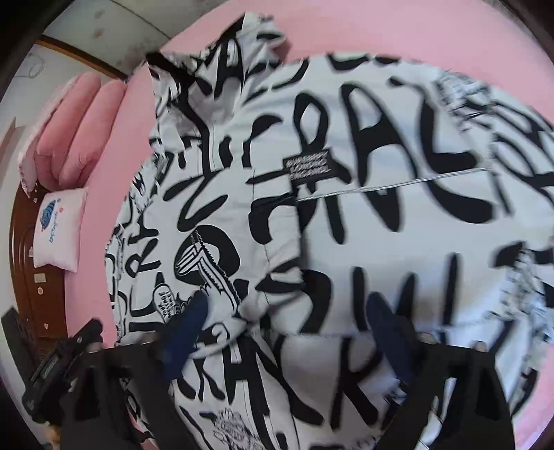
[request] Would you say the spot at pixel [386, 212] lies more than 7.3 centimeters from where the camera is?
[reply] yes
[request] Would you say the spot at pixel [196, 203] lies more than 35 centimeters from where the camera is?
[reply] no
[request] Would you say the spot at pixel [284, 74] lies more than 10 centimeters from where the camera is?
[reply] yes
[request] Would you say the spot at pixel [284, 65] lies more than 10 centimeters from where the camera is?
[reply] yes
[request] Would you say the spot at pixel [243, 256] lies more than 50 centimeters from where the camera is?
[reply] no
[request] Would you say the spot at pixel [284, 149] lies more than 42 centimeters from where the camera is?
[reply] no
